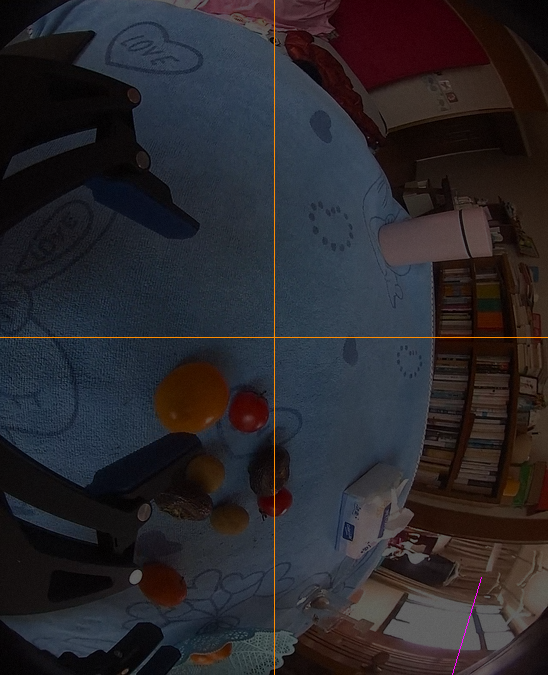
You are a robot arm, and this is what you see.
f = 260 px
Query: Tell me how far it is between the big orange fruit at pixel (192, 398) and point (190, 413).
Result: roughly 0.8 cm
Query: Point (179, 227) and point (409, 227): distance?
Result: roughly 30.9 cm
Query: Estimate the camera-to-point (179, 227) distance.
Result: roughly 9.6 cm
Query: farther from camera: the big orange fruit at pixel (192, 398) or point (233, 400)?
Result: point (233, 400)
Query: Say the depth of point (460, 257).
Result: roughly 25.4 cm
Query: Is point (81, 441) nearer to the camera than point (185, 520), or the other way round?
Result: point (81, 441)
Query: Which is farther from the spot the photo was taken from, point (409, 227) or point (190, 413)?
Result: point (409, 227)
